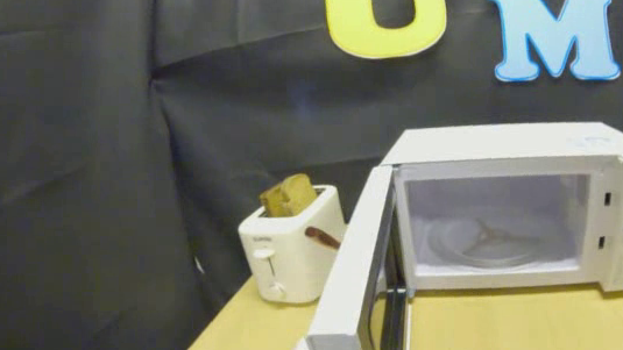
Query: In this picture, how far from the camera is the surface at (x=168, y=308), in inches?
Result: Roughly 36.6 inches from the viewpoint.
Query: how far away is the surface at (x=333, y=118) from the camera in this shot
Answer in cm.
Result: The surface at (x=333, y=118) sits about 94.0 centimetres away.
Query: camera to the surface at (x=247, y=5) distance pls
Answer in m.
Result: Around 0.919 metres.
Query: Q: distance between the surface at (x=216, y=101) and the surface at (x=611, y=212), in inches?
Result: roughly 37.3 inches
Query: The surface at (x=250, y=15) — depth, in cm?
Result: The depth is 92.3 centimetres.
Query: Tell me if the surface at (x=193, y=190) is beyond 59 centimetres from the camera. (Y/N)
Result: Y
